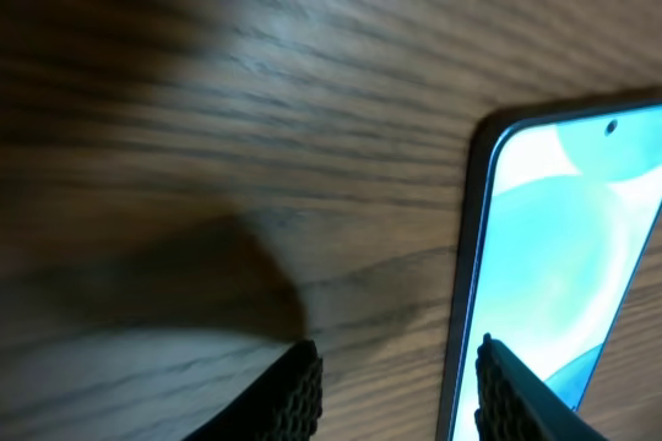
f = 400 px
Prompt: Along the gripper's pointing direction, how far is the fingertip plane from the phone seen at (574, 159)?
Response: About 1.1 in, forward only.

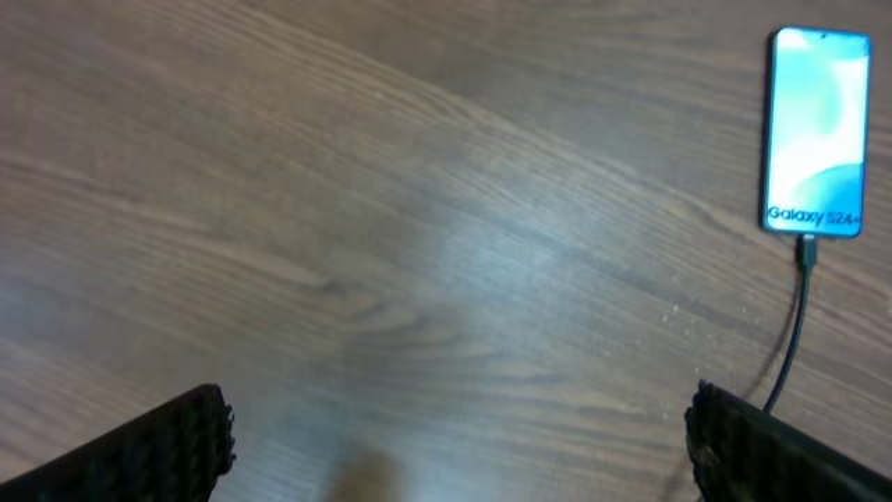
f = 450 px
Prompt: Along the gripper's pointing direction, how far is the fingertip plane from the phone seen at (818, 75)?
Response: About 11.6 in, forward only.

